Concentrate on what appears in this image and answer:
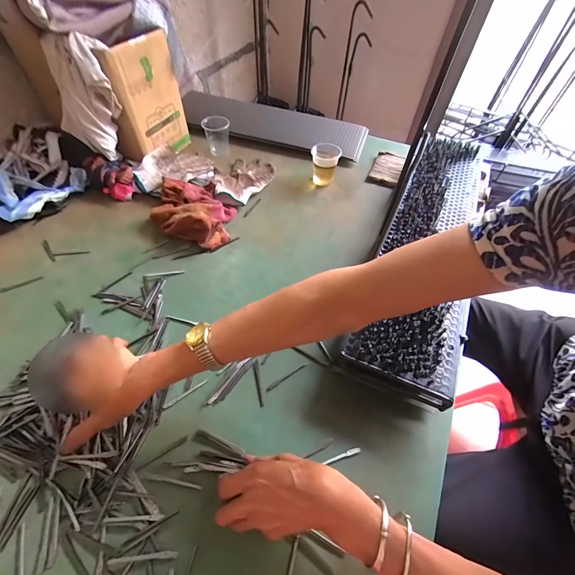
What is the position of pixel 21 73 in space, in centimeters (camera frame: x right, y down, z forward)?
(-59.8, -48.2, 65.5)

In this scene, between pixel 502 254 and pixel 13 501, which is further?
pixel 13 501

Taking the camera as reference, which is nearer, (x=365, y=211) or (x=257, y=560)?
(x=257, y=560)

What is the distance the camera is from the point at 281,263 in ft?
1.856

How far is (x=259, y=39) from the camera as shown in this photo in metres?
1.226

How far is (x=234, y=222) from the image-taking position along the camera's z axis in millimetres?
622

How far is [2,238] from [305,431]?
671 millimetres

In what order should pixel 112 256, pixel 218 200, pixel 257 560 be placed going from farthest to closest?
pixel 218 200
pixel 112 256
pixel 257 560

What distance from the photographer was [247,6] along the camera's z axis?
1.147m

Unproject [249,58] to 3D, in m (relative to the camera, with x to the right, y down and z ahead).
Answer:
(-0.167, -1.009, 1.279)

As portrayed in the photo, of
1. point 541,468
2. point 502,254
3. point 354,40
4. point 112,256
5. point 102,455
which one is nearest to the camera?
point 502,254

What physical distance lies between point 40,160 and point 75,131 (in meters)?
0.116

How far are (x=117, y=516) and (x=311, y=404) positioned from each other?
25.6cm

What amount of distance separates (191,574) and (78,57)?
0.781 m

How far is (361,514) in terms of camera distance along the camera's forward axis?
27.3cm

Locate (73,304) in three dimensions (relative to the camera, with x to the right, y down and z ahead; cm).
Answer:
(-36.1, 2.8, 49.1)

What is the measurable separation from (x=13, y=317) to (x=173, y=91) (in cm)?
58.2

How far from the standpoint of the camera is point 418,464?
0.373 metres

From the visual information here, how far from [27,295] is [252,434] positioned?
45.6cm

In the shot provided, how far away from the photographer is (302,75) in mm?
1275

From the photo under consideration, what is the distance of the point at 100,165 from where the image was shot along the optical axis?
0.642 m

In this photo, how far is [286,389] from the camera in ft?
1.372
